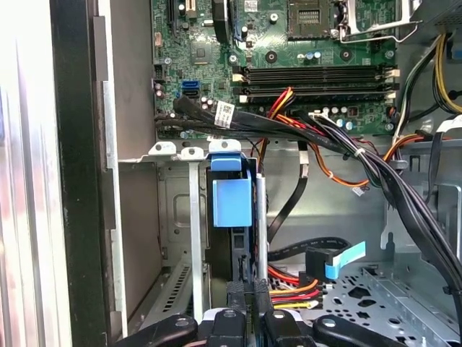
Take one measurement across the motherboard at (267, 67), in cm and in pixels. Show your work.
Physical size: about 23.6 cm
Opposite edges: (153, 67), (394, 67)
Size in pixels = 394 - 153 = 241 px
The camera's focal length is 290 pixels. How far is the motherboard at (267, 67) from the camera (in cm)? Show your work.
Distance from the camera = focal length * physical size / size in pixels = 290 * 23.6 / 241 = 28.4 cm
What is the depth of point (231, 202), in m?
0.157
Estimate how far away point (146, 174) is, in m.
0.274
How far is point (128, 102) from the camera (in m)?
0.223
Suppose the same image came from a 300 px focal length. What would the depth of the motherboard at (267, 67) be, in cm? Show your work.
Distance from the camera = focal length * physical size / size in pixels = 300 * 23.6 / 241 = 29.4 cm
